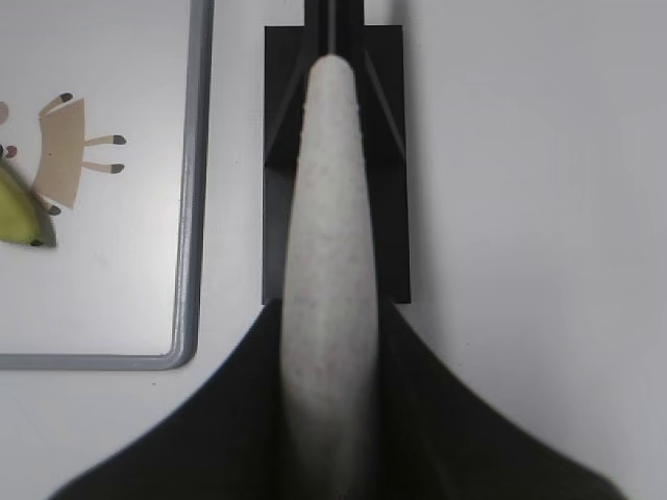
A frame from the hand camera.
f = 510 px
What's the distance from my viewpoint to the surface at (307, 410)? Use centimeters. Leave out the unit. 8.6
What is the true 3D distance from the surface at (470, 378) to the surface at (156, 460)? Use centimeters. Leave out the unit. 22.7
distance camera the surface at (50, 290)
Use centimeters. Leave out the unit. 26.4
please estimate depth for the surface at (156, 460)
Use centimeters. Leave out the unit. 6.2
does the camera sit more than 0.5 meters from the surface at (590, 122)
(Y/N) N.
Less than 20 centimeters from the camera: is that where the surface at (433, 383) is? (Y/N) Y.
